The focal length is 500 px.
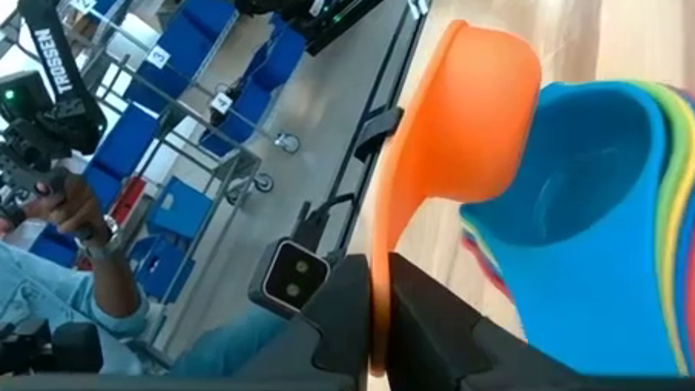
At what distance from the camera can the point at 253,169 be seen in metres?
3.287

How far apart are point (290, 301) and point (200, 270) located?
309.7 cm

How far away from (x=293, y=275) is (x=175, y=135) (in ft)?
10.513

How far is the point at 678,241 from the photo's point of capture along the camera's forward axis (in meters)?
0.125

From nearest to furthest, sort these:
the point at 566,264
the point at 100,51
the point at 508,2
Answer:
the point at 566,264
the point at 508,2
the point at 100,51

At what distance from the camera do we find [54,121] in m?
0.670

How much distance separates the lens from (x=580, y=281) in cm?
13.1

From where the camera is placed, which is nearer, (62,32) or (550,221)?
(550,221)

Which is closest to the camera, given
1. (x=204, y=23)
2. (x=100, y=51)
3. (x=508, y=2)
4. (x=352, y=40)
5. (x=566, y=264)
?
(x=566, y=264)

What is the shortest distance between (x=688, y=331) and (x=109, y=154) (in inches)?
126.36

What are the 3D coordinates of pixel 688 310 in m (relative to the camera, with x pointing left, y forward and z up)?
(-0.077, 0.116, -0.026)

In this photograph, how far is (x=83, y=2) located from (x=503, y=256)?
313.2cm

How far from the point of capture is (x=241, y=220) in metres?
3.344

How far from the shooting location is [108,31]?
2787mm

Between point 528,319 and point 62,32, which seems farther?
point 62,32

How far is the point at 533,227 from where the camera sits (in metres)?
0.169

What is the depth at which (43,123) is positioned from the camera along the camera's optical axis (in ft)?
2.178

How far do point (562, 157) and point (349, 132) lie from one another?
2524 millimetres

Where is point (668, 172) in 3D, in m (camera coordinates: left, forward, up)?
(-0.083, 0.133, 0.006)

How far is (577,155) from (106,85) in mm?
3305

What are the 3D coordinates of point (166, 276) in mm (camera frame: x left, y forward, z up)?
(1089, 2929, -487)

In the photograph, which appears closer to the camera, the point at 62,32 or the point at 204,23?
the point at 62,32

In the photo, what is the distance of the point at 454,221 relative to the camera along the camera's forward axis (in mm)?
296
